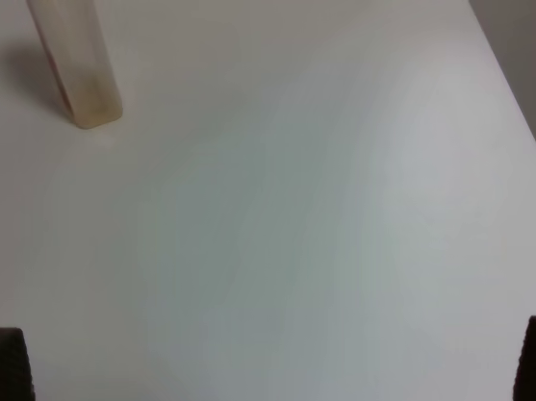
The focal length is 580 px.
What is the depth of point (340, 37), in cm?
59.2
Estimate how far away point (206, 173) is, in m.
0.477
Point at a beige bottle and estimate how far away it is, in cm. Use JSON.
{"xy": [66, 23], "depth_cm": 40.6}
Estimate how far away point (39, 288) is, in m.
0.410
